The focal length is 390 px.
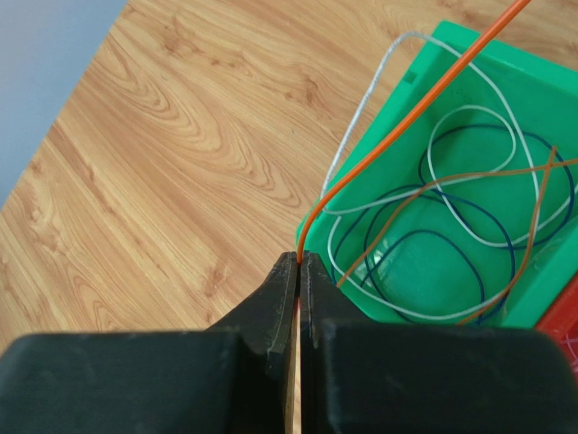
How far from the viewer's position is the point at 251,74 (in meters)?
0.359

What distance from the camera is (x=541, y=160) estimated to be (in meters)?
0.237

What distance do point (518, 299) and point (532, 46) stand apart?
182 millimetres

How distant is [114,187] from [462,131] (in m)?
0.344

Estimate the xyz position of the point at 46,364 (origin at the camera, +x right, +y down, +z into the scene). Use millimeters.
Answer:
(-21, 12, 33)

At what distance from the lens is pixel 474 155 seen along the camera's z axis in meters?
0.258

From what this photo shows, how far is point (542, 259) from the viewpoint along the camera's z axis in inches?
7.49

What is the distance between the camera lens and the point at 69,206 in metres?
0.447

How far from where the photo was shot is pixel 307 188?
1.031 ft

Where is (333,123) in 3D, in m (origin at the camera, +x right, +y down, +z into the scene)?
(0.036, -0.075, 0.313)

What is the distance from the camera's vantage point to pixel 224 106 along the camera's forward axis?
36.6 cm

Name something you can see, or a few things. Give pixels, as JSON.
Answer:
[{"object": "orange cable", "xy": [409, 119]}]

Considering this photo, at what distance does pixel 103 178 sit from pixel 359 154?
1.060ft

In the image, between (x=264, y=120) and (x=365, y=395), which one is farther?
(x=264, y=120)

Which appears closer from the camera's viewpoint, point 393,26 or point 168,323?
point 393,26

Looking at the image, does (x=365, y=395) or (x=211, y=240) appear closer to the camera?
(x=365, y=395)

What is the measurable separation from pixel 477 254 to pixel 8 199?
54.9 cm

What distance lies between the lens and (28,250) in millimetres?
468
